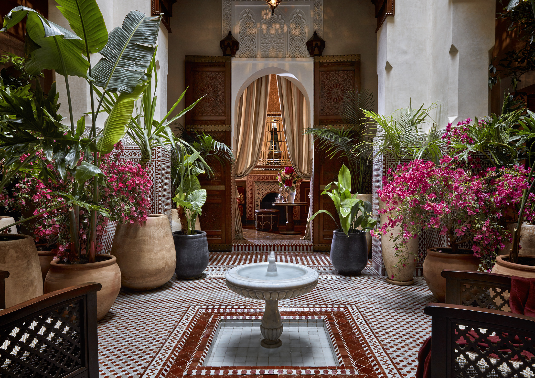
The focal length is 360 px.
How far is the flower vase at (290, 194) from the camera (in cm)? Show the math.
Edge pixels: (290, 186), (290, 203)
True span: about 39.8 cm
Span in pixels = 203 - 186 = 17 px
Depth = focal length * true span / span in pixels = 360 * 39.8 / 17 = 842.8 cm
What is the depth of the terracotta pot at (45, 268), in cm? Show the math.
Edge pixels: (38, 251), (43, 283)
True span: about 31.9 cm
Span in pixels = sqrt((43 - 38)^2 + (283 - 251)^2) = 32 px
Depth = focal length * true span / span in pixels = 360 * 31.9 / 32 = 358.9 cm
